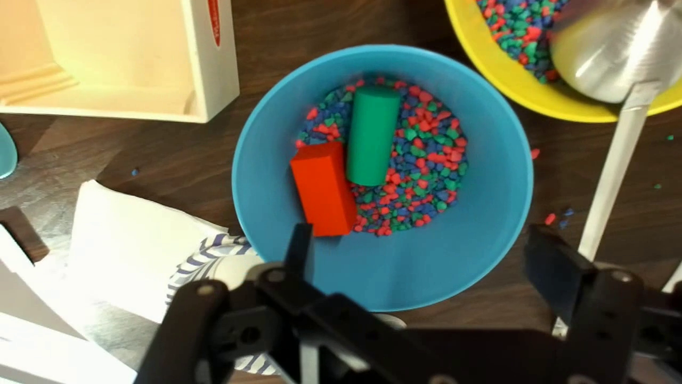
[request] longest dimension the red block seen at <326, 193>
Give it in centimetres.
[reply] 6.5cm.
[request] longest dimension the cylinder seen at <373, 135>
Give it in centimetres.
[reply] 6.4cm.
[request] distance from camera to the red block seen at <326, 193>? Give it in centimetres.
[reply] 26.0cm.
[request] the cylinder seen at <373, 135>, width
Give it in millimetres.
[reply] 28mm.
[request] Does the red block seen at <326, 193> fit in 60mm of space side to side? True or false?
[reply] True.
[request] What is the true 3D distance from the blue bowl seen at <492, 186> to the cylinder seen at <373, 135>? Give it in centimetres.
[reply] 8.3cm.
